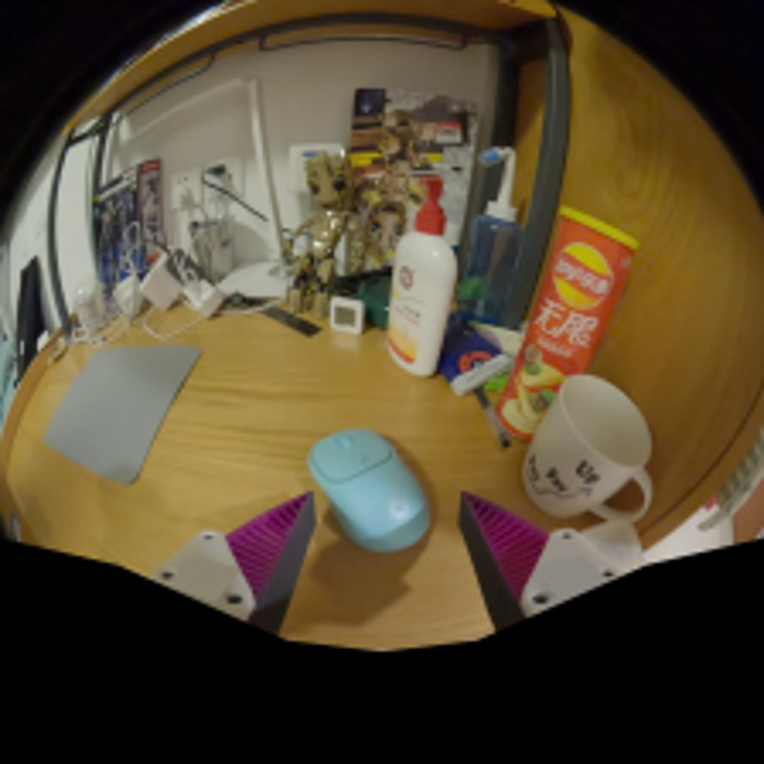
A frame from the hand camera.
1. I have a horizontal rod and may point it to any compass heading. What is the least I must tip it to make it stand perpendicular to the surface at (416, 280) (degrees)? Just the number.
1
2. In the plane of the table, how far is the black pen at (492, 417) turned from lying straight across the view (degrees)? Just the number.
78
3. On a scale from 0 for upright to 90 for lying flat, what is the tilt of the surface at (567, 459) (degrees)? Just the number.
1
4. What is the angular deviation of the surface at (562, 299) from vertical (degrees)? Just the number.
0
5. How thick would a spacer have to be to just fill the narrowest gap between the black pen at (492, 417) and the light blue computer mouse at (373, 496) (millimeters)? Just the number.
107
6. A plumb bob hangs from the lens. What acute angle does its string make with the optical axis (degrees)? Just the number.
49
